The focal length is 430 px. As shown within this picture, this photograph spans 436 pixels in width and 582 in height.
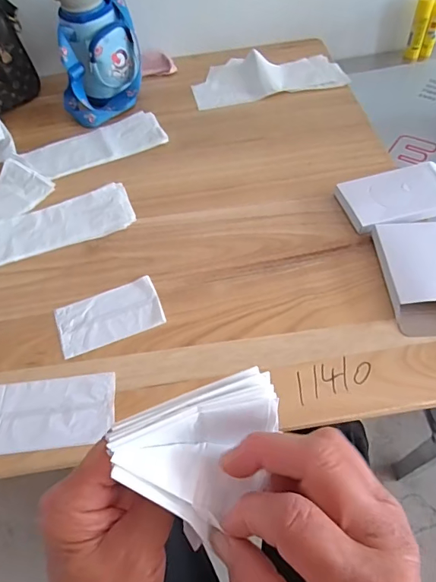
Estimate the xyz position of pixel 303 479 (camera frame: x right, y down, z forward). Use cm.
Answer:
(3.6, 7.9, 17.9)

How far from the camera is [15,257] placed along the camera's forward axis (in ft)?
1.91

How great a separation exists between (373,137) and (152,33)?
0.67 metres

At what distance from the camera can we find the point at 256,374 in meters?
0.20

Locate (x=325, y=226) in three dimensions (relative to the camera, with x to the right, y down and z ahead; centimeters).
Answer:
(14.8, -8.8, 58.5)

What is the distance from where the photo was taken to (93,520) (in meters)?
0.20

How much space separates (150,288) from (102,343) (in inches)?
3.58

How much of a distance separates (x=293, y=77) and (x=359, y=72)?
0.753 feet

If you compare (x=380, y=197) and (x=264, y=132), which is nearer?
(x=380, y=197)

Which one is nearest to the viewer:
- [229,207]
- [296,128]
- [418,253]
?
[418,253]

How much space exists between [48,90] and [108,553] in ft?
2.91

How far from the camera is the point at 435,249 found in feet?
1.73

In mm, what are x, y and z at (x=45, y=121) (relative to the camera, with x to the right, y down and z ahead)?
(-314, -308, 774)

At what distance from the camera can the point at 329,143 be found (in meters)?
0.66

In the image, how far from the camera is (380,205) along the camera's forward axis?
1.868ft

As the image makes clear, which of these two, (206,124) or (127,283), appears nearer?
(127,283)

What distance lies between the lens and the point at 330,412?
0.44m

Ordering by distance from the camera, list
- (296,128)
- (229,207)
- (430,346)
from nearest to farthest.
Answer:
(430,346), (229,207), (296,128)

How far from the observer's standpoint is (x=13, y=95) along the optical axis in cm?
75.6

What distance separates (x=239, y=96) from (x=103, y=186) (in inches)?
12.32

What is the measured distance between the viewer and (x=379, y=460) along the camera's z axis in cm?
89.5

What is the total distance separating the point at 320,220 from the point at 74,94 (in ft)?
1.53

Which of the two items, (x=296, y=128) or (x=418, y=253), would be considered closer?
(x=418, y=253)
